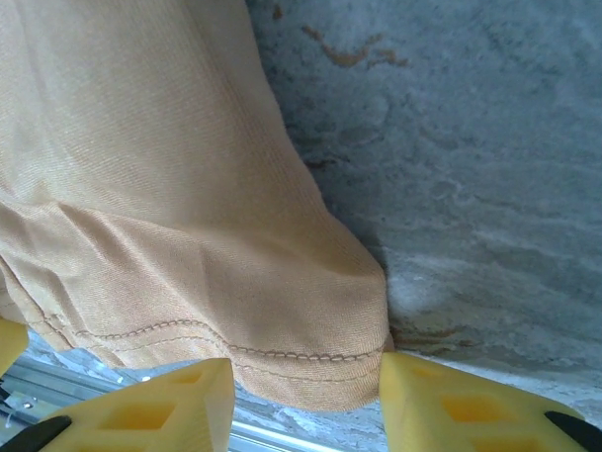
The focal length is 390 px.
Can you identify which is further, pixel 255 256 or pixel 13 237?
pixel 13 237

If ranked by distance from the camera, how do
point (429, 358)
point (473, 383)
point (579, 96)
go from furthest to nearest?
point (429, 358) > point (473, 383) > point (579, 96)

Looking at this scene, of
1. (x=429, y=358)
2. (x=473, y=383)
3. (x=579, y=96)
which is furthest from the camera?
(x=429, y=358)

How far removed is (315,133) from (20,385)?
37.2 centimetres

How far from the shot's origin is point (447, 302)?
8.3 centimetres

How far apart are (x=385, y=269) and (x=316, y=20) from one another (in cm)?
5.0

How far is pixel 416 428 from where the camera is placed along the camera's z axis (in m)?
0.07

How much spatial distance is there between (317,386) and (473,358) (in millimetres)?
38

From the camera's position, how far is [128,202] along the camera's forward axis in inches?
3.08

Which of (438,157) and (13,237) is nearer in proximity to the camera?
(438,157)

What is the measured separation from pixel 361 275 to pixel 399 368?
0.02m

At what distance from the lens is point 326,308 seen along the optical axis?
8.2cm

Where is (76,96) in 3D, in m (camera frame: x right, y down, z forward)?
(-0.038, -0.022, 0.065)

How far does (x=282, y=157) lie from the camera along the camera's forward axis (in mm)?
68

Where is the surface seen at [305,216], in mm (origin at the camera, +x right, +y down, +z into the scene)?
(1, -2, 73)

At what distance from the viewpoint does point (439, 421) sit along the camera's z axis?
6.1 centimetres

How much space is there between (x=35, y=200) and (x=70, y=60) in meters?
0.06

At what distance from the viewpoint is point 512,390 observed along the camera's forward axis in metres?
0.07

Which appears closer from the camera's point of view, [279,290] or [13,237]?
[279,290]

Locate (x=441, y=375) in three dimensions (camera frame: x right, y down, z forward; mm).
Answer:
(28, 30, 77)

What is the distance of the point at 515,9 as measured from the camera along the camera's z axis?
0.05 meters

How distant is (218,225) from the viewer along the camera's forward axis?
2.97 inches

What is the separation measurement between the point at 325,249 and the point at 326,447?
0.401ft
